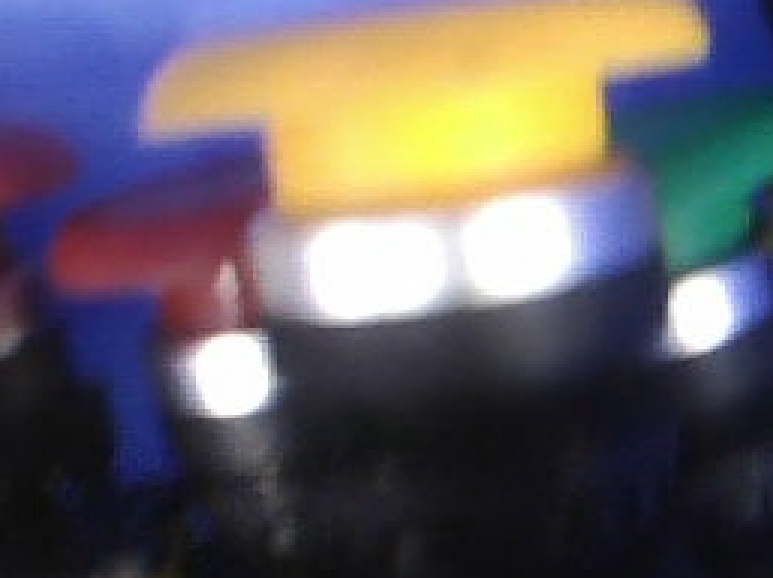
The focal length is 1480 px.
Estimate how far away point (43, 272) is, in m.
0.146
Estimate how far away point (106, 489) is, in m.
0.139
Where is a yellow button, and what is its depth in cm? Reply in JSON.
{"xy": [446, 100], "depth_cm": 9.0}
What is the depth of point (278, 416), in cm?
12.4
